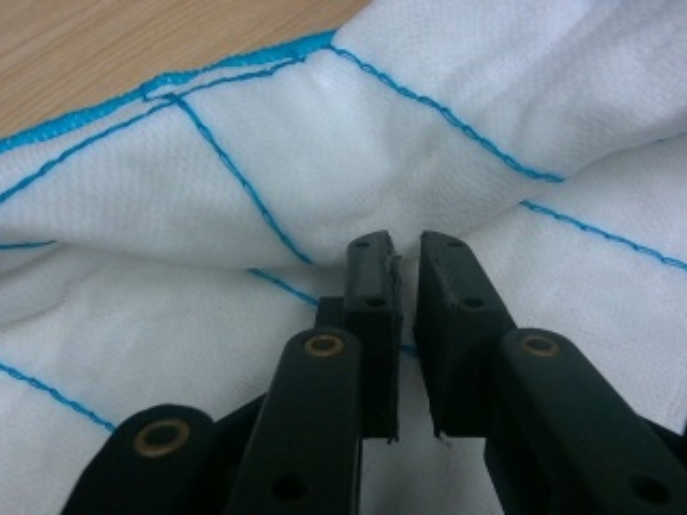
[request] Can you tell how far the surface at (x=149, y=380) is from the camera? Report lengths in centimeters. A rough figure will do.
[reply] 11 centimeters
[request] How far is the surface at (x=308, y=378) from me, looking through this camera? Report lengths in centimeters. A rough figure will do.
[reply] 6 centimeters
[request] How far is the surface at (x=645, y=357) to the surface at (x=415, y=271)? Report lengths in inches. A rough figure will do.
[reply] 2 inches
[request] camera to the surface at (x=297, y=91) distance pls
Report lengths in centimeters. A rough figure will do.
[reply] 10 centimeters
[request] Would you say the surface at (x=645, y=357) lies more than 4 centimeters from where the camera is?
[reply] yes
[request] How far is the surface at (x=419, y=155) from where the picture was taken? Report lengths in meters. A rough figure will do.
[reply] 0.11 meters
